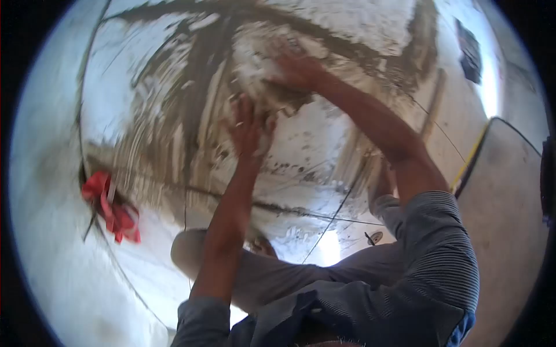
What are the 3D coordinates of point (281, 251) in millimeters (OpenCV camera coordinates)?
(-5, 285, 679)

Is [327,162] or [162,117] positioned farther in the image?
[327,162]

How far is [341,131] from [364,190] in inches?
9.58

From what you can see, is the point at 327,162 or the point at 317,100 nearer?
the point at 317,100

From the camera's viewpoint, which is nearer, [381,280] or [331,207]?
[381,280]

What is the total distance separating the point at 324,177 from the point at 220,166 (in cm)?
30.0

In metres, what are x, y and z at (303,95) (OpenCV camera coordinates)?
(0.049, -0.205, 0.389)

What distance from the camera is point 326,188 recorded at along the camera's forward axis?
54.8 centimetres

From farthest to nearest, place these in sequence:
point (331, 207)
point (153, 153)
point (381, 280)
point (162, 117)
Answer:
point (331, 207) → point (153, 153) → point (162, 117) → point (381, 280)

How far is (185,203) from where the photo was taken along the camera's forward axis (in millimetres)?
509

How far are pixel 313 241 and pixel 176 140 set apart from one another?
0.601 m

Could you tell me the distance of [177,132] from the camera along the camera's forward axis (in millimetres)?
393

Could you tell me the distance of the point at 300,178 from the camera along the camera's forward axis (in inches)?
20.37

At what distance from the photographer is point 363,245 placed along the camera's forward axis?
728mm

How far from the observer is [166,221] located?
0.530m

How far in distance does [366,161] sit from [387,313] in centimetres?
47.9

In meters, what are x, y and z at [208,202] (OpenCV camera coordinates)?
(-0.231, 0.067, 0.519)

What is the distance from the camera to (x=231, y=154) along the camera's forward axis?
0.449 metres

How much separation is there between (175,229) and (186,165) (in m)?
0.276

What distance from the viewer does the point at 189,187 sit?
485 mm

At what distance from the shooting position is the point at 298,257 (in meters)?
0.715

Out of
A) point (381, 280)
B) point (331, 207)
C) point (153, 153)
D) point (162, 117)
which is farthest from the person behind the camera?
point (331, 207)

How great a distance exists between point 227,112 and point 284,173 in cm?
22.7
